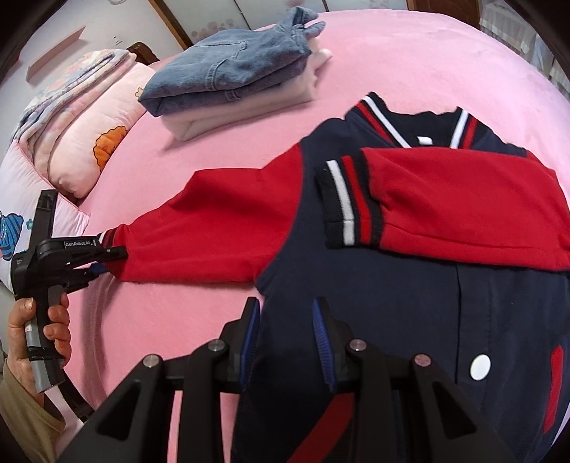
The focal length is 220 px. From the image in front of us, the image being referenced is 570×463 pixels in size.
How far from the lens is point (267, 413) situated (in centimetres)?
10.5

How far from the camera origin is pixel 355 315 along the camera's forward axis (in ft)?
0.401

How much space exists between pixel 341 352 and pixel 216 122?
34.1 cm

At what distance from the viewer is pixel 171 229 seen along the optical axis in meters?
0.215

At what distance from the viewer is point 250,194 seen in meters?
0.181

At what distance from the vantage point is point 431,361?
0.058m

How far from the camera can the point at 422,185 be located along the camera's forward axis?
134 millimetres

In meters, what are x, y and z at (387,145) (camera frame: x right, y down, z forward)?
(0.086, -0.075, 0.163)

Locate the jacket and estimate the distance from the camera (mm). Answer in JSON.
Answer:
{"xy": [410, 322], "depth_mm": 109}

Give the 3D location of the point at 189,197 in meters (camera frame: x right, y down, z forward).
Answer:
(-0.096, -0.035, 0.205)

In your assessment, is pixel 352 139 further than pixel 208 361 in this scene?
Yes

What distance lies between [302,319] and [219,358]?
7.0 centimetres

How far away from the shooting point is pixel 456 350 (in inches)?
3.47

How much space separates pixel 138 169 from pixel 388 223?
1.418 feet

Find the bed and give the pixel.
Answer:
(410, 59)

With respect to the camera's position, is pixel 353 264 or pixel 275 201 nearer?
pixel 353 264

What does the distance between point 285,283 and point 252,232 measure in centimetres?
5.4

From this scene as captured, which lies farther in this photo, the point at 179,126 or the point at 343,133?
the point at 179,126

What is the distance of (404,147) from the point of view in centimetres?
16.1
